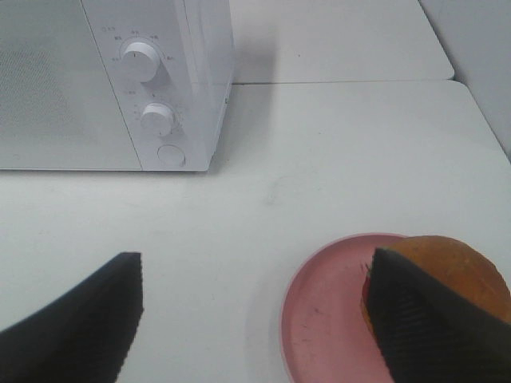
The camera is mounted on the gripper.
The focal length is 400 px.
Prompt: If the robot picked up the microwave located at <114, 84>, would it need to carry it left or right to reach the pink plate located at <329, 346>?
Response: right

Prompt: To get the pink plate located at <329, 346> over to the dial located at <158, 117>, would it have to go right or left in the image?
Response: left

Prompt: what sideways direction should the round button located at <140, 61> move in to be centred in the image horizontally?
Response: right

Prompt: Which vertical direction in the image is the pink plate located at <329, 346> from the dial? Answer up or down.
Response: down

Prompt: With respect to the picture, does the microwave located at <114, 84> head down or up to reach the pink plate located at <329, 346>?
Response: down

Prompt: Hey, quick question: would the dial be narrow enough for the gripper if the fingers open to 2 cm?
Response: No.

Prompt: Relative to the photo, should the round button be pushed down or up so it arrives at the pink plate located at <329, 346>?
Response: down

